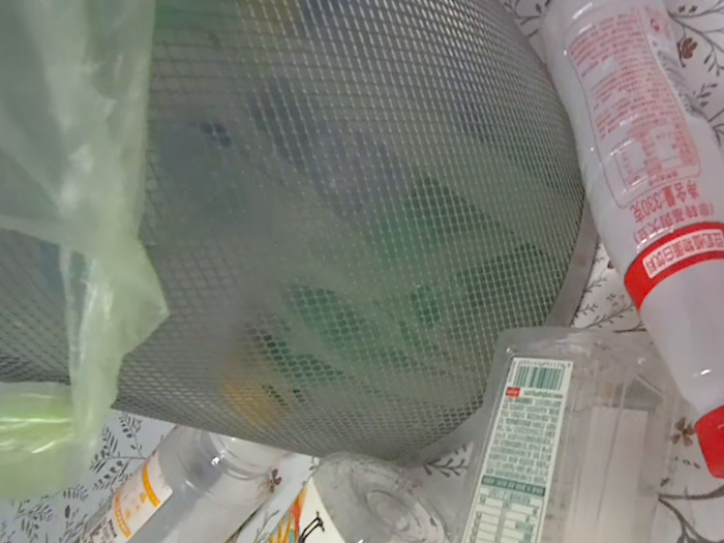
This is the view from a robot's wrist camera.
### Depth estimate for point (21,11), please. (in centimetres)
15.8 centimetres.

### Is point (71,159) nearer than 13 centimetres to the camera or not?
No.

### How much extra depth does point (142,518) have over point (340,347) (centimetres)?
12.8 centimetres.

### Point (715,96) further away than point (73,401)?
Yes.

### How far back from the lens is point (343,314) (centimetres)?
24.7 centimetres.

